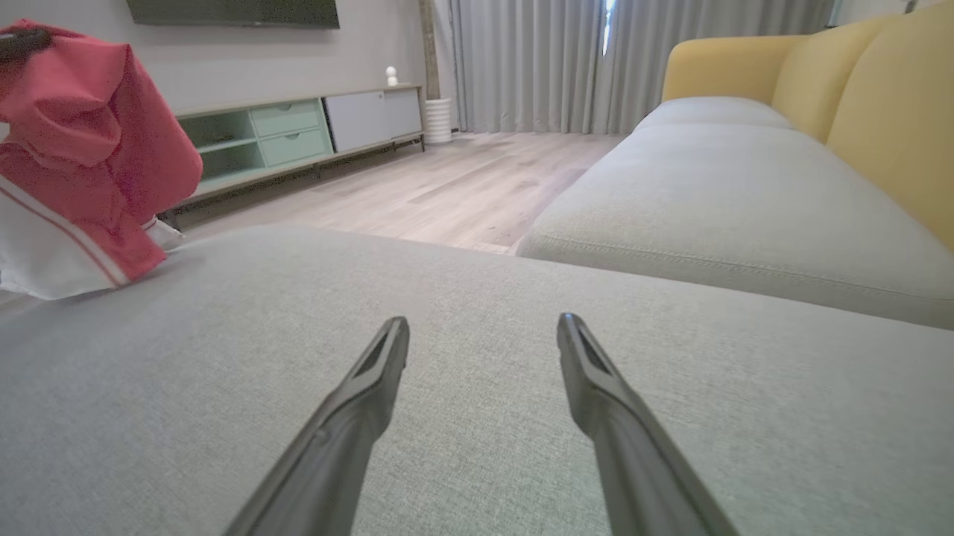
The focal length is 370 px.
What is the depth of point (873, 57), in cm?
87.5
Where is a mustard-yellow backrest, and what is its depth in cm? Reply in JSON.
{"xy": [823, 56], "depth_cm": 122.8}
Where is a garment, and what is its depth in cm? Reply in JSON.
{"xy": [100, 161], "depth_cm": 32.6}
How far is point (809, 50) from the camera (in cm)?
144.1
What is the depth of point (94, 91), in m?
0.300
